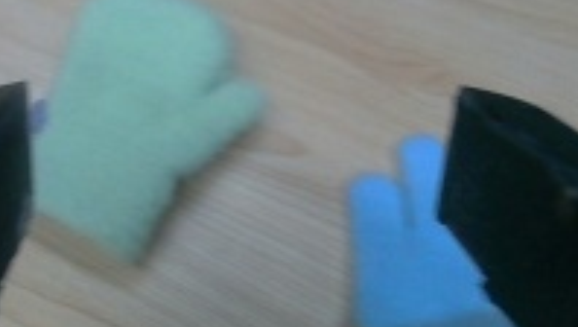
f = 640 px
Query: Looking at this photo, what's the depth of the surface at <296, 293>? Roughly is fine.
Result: Somewhere near 0.23 meters.
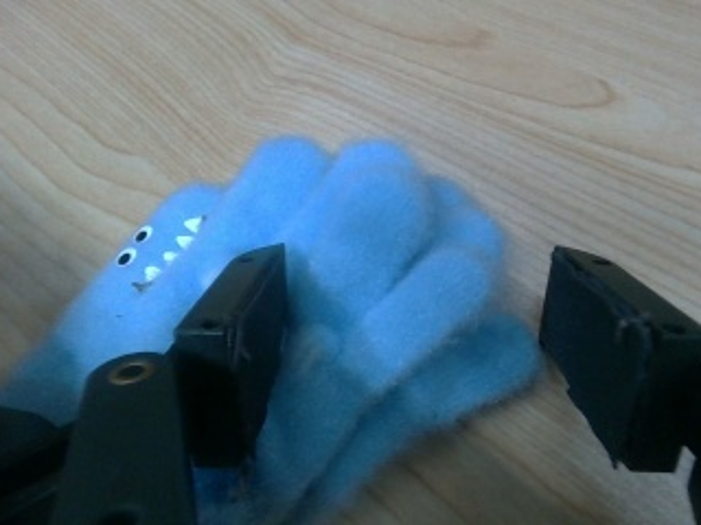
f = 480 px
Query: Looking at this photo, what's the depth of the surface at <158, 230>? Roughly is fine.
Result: Somewhere near 0.11 meters.
